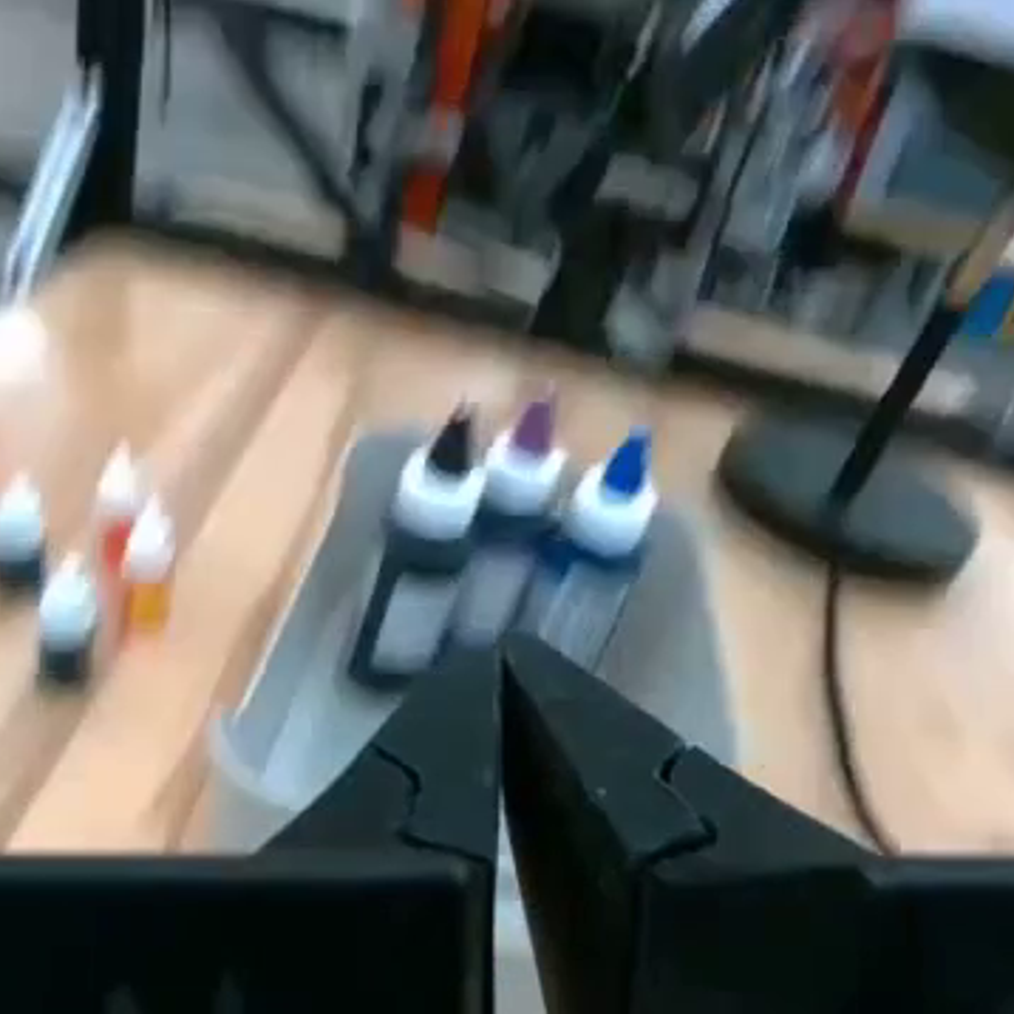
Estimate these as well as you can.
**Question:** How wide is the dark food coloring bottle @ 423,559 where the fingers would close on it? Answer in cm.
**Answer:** It's about 2.9 cm across.

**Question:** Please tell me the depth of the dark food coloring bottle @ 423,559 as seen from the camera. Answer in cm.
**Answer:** Around 30.9 cm.

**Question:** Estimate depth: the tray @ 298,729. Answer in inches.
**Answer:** 12.8 in, roughly.

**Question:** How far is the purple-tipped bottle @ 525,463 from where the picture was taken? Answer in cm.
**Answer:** Depth: 32.3 cm.

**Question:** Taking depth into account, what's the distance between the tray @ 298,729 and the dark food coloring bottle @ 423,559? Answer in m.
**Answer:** roughly 0.077 m

